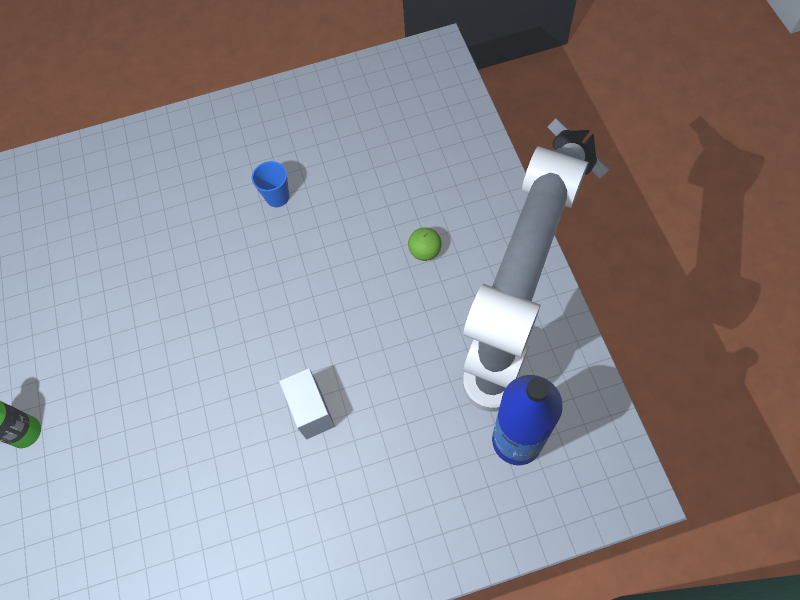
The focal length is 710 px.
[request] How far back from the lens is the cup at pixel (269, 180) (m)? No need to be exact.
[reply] 1.5
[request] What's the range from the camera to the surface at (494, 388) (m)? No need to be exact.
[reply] 1.2
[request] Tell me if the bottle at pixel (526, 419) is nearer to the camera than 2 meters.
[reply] Yes
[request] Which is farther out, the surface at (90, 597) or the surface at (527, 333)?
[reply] surface at (90, 597)
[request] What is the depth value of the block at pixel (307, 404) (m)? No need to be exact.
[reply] 1.2
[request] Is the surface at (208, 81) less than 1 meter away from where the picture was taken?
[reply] No
